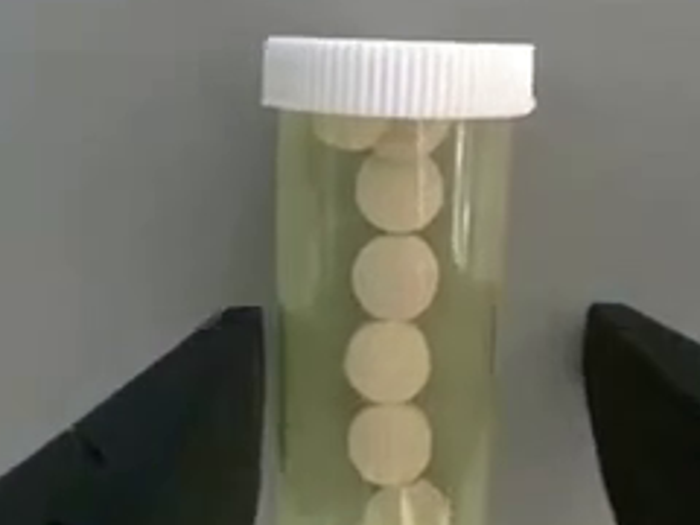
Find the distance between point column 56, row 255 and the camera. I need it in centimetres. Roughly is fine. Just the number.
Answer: 11
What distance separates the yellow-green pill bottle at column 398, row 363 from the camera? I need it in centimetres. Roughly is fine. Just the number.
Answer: 10
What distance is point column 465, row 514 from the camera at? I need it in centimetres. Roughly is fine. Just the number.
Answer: 10
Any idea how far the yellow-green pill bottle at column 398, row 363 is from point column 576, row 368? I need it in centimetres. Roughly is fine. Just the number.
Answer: 3
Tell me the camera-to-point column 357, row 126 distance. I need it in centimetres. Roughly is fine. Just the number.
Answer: 9
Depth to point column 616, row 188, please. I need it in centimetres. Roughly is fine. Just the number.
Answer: 11
